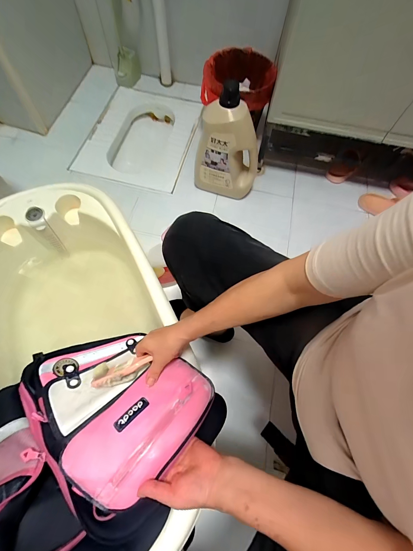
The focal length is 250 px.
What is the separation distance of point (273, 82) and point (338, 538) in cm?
104.1

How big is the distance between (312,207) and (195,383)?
885mm

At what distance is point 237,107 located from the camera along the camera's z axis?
689 mm

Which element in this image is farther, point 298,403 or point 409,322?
point 298,403

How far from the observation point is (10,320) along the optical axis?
27.83 inches

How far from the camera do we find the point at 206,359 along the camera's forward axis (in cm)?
71.1

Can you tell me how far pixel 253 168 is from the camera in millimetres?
939

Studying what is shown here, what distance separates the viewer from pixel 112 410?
0.410 metres

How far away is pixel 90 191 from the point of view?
0.698 m

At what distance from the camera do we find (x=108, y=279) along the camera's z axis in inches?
32.60

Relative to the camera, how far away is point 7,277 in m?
0.693

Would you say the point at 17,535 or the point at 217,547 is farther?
the point at 217,547

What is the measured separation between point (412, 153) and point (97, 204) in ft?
3.252

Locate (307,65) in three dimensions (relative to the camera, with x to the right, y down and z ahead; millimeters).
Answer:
(215, -444, 532)

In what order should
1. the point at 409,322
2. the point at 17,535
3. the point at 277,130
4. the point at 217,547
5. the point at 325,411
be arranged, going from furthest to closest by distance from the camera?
the point at 277,130 → the point at 217,547 → the point at 17,535 → the point at 325,411 → the point at 409,322

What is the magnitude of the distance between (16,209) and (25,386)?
0.454 m

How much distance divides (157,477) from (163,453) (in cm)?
3.0

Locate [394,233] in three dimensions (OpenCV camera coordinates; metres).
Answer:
(0.158, -0.035, 0.211)

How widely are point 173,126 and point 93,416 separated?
4.048 feet

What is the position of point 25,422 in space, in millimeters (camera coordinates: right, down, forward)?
(-330, 268, 457)

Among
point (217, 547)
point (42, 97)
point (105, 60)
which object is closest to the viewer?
point (217, 547)

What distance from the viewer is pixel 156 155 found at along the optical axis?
4.106ft

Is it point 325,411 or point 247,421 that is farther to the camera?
point 247,421
